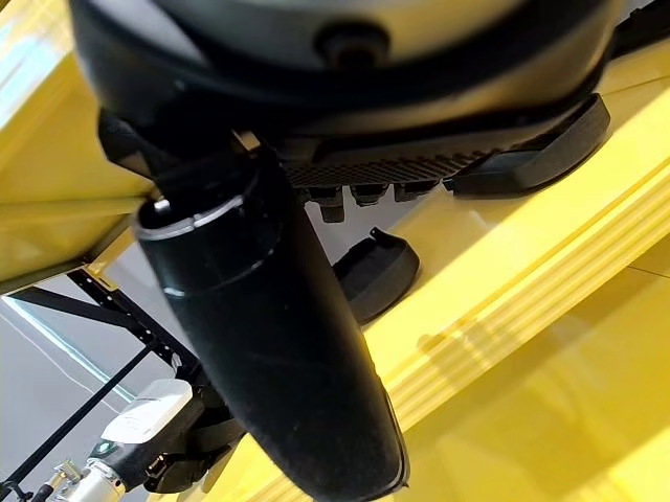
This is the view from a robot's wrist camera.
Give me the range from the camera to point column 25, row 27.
21.8 cm
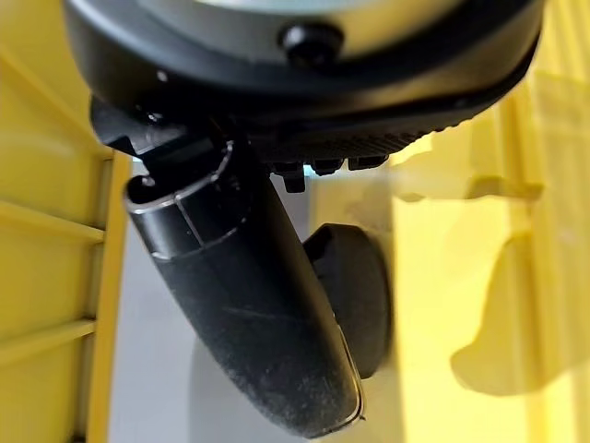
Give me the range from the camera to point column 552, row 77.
11.9 cm
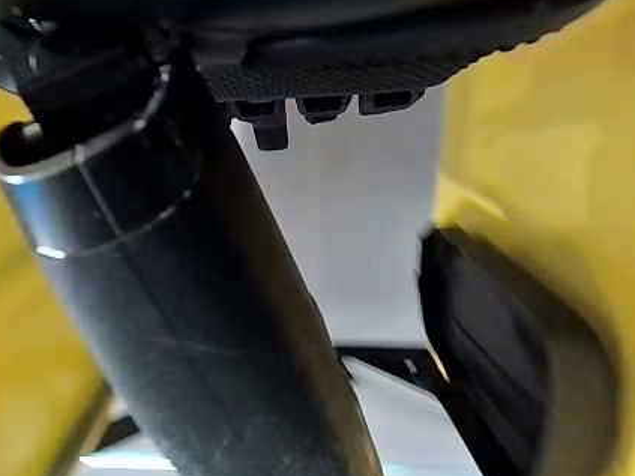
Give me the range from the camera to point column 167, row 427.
6.3 cm
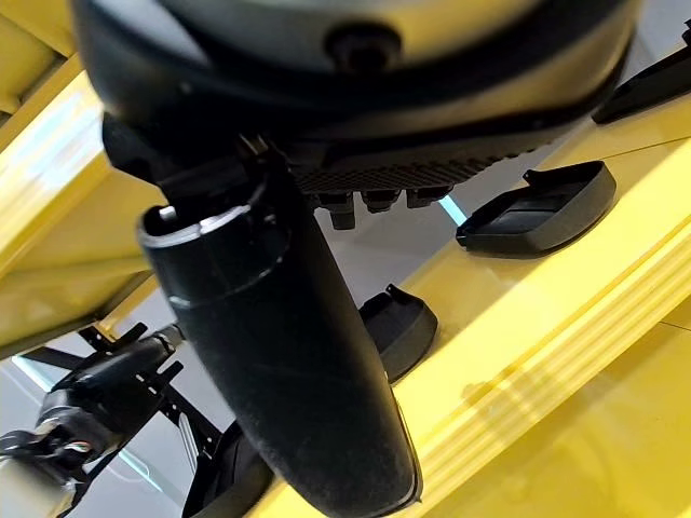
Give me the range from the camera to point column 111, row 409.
30.4 cm
